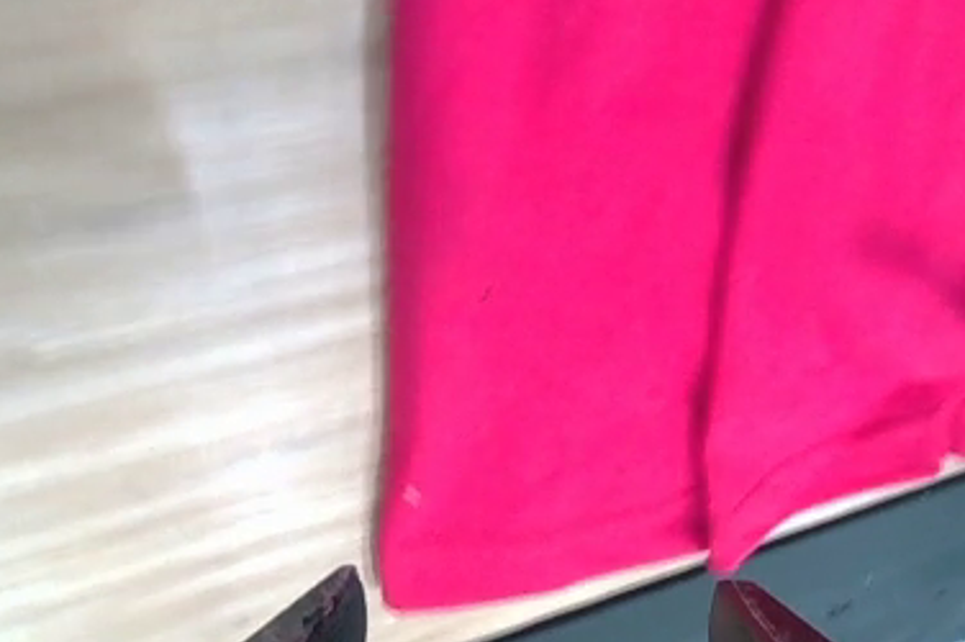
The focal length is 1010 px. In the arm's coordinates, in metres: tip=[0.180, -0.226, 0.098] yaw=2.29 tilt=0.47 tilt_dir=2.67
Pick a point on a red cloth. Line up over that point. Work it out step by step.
Red cloth: pixel (745, 132)
Spot straight below the gripper: (359, 303)
Gap right in the picture ~ 0.090 m
Gap up in the picture ~ 0.024 m
Picture right, in the arm's axes = (cos(yaw), sin(yaw)) = (cos(2.29), sin(2.29)) = (-0.659, 0.752)
Picture up, in the arm's axes = (-sin(yaw), cos(yaw)) = (-0.752, -0.659)
Move = gap right * picture right + gap up * picture up = 0.090 * (-0.659, 0.752) + 0.024 * (-0.752, -0.659) = (-0.077, 0.052) m
Goal = tip + move = (0.180, -0.226) + (-0.077, 0.052) = (0.103, -0.174) m
Length of the move = sqrt((-0.077)**2 + 0.052**2) = 0.093 m
Lined up before moving (within 0.02 m)? 0.093 >= 0.02, so no
